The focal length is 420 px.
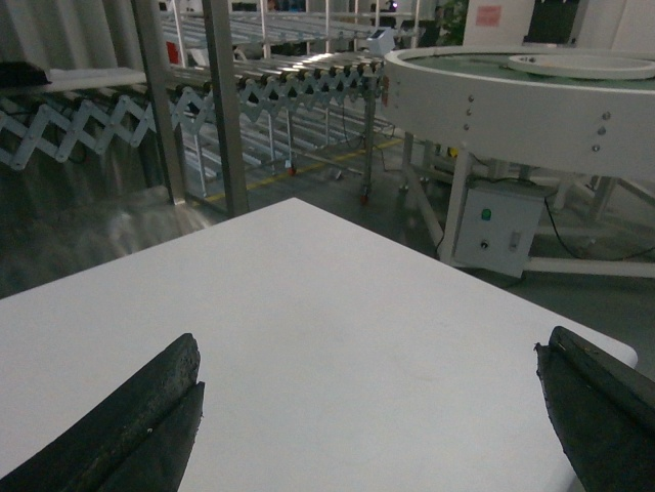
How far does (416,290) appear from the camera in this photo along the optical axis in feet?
1.647

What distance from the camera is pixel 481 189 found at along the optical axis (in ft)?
5.276

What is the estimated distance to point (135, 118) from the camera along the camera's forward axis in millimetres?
1526

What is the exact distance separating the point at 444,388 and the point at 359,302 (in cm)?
14.9

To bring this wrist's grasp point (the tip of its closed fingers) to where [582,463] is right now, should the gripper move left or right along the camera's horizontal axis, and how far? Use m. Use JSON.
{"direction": "right", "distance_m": 0.045}

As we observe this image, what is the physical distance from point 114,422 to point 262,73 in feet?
6.808

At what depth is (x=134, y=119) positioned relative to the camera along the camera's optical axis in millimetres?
1529

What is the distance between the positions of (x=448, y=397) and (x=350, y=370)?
9.1 cm

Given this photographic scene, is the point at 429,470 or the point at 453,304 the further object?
the point at 453,304

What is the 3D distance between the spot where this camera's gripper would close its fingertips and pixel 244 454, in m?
0.261

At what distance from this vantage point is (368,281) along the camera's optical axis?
1.705ft

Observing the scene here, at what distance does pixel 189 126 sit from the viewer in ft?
5.489

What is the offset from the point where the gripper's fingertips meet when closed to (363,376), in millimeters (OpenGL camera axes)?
(16, -90, -285)

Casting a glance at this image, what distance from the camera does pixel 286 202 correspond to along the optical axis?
724 mm

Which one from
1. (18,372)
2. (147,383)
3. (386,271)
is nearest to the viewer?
(147,383)

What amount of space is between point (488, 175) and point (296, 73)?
1.044 meters

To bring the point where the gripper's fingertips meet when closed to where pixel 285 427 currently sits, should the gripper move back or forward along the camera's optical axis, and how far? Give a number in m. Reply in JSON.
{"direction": "forward", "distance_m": 0.234}

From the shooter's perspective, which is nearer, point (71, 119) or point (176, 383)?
point (176, 383)

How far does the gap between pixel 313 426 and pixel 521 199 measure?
1447mm

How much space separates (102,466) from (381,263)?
0.499 m

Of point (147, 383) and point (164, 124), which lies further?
point (164, 124)

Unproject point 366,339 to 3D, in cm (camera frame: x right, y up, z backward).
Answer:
(3.1, -8.7, -42.9)

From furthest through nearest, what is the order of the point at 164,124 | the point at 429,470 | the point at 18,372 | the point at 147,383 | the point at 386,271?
the point at 164,124
the point at 386,271
the point at 18,372
the point at 429,470
the point at 147,383

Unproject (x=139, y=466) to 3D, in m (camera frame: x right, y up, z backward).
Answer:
(-0.036, -0.038, -0.075)

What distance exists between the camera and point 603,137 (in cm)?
128.9

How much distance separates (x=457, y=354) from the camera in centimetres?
40.8

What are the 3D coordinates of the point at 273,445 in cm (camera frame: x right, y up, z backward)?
(-4.9, -14.7, -32.0)
